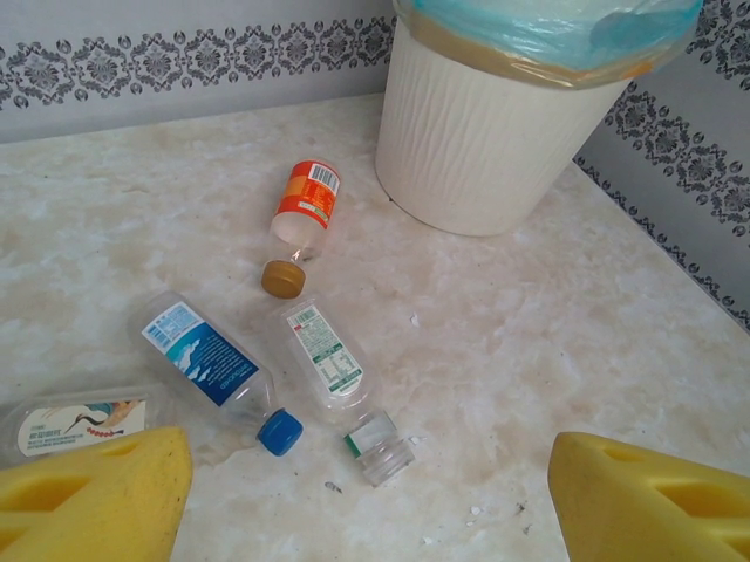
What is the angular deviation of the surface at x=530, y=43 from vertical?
About 2 deg

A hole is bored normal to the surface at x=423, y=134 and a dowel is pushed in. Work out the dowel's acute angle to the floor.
About 4 deg

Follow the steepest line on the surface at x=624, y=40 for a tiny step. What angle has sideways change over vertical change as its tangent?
About 2 deg

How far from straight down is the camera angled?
About 38 deg

